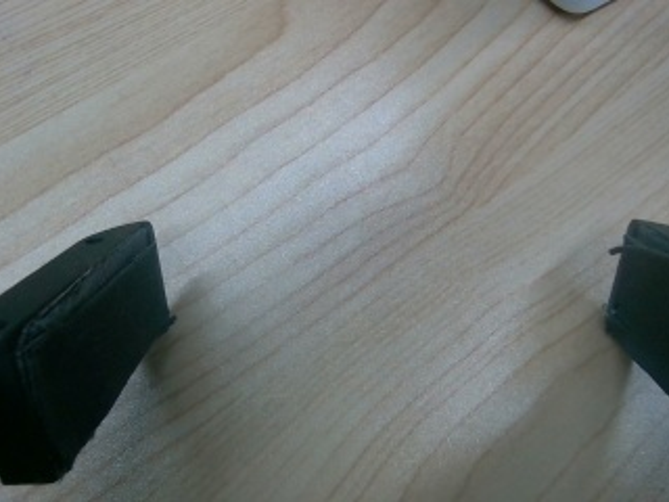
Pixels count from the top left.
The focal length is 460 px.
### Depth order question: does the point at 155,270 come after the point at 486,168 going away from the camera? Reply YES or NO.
NO

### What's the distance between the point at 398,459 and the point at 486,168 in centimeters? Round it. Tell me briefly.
Close to 7 centimetres.

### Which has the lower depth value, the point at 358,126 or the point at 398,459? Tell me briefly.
the point at 398,459

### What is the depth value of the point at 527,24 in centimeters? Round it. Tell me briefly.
Maybe 13 centimetres.

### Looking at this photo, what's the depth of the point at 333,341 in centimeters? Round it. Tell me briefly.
About 10 centimetres from the camera.

